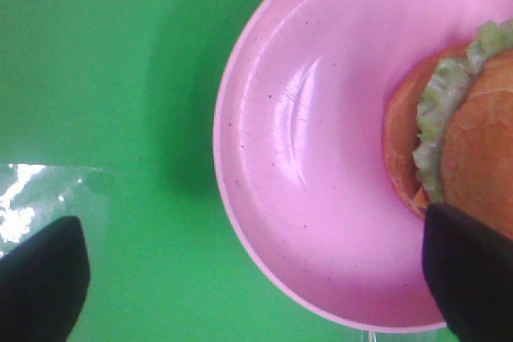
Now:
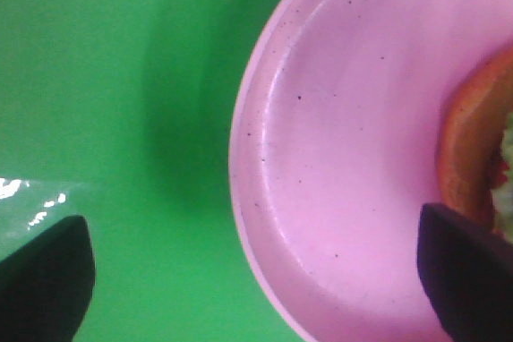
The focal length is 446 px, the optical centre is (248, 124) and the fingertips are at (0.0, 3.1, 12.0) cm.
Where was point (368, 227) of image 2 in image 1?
[330, 201]
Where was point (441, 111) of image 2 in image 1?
[383, 106]
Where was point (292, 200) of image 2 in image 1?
[266, 179]
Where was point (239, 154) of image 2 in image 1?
[222, 140]
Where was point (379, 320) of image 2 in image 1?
[344, 282]
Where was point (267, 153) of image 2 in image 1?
[244, 141]
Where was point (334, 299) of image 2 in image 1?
[304, 263]
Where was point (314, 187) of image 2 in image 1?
[284, 169]
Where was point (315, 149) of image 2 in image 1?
[284, 137]
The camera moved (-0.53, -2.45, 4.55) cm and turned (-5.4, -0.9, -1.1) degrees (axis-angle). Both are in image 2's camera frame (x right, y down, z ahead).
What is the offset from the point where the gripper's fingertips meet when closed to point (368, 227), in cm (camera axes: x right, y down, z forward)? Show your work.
Same point in image 1: (330, 201)
Lens distortion: small
Without the rotation = (330, 201) rotated by (5.4, 0.9, 1.1) degrees = (335, 160)
Parallax in y = 160 - 227 = -67 px
Pixels from centre = 160 - 124 = 36 px
Depth = (focal length * move down - pixels from centre * move ahead) / parallax = (446 * (-2.45) - 36 * 4.55) / (-67) = (-1092.7 - 163.8) / (-67) = -1256.5 / (-67) = 18.8 cm
Right of the camera = (x - centre x) * depth / focal length = (368 - 248) * 18.8 / 446 = 5.1 cm
Down from the camera = (y - centre y) * depth / focal length = (227 - 124) * 18.8 / 446 = 4.3 cm
From the fingertips = (right, down, depth) - fingertips = (5.1, 4.3, 18.8) - (0.0, 3.1, 12.0) = (5.1, 1.2, 6.8) cm
Would closing now pinch that exact spot? no
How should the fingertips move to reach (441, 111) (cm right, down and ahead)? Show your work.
Same point in image 1: (383, 106)
Lens distortion: small
Without the rotation = (383, 106) rotated by (5.4, 0.9, 1.1) degrees = (393, 66)
Parallax in x = 393 - 441 = -48 px
Pixels from centre = 393 - 248 = 145 px
Depth = (focal length * move right - pixels from centre * move ahead) / parallax = (446 * (-0.53) - 145 * 4.55) / (-48) = (-236.38 - 659.75) / (-48) = -896.13 / (-48) = 18.7 cm
Right of the camera = (x - centre x) * depth / focal length = (441 - 248) * 18.7 / 446 = 8.1 cm
Down from the camera = (y - centre y) * depth / focal length = (111 - 124) * 18.7 / 446 = -0.5 cm
From the fingertips = (right, down, depth) - fingertips = (8.1, -0.5, 18.7) - (0.0, 3.1, 12.0) = (8.1, -3.6, 6.7) cm
Would closing now pinch that exact spot? no
